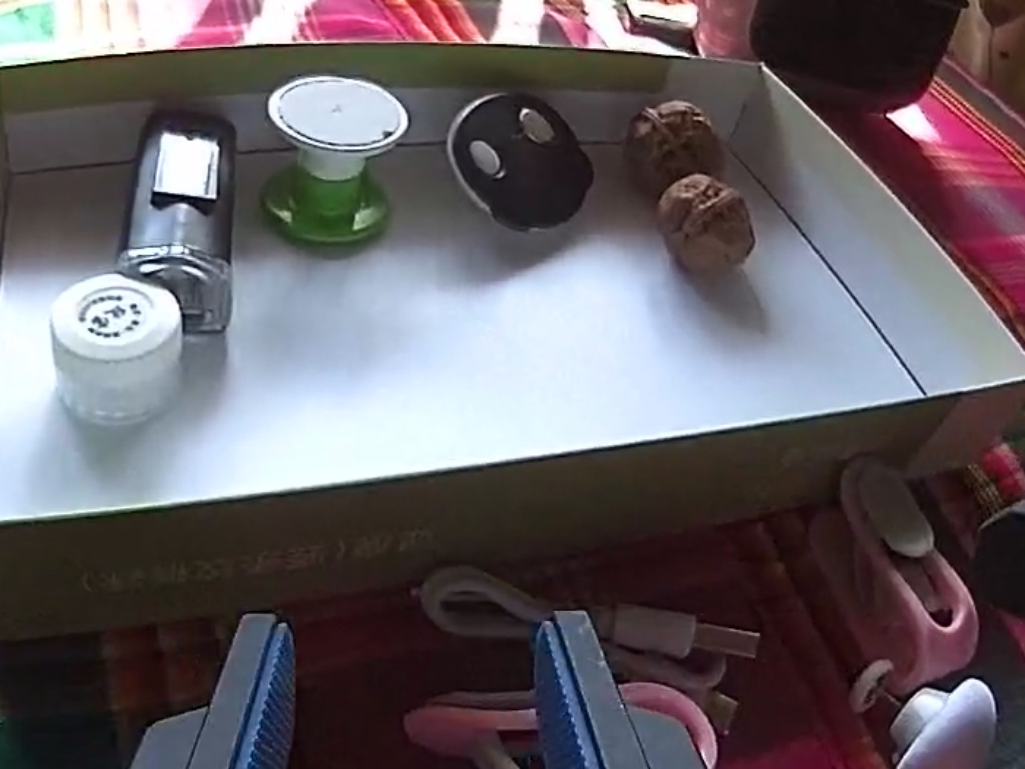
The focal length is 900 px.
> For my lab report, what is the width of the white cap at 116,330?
The white cap at 116,330: about 2.6 centimeters.
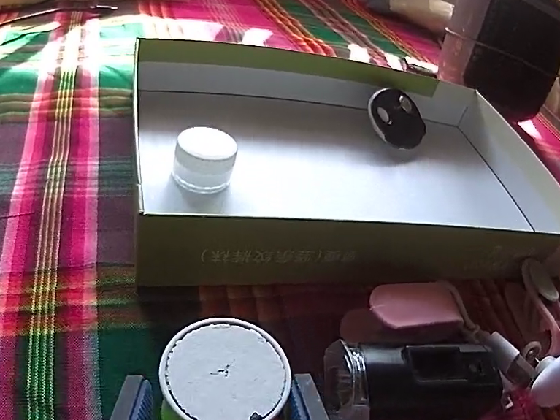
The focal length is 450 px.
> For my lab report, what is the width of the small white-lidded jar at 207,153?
The small white-lidded jar at 207,153: about 2.5 centimeters.
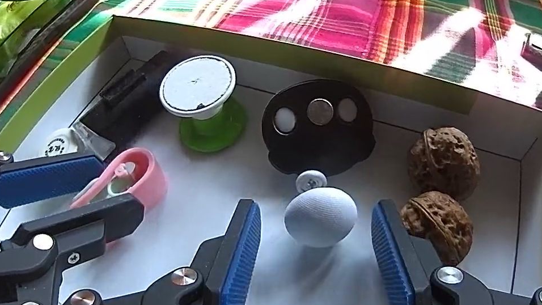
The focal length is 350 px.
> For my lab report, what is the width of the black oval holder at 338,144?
The black oval holder at 338,144: about 4.5 centimeters.
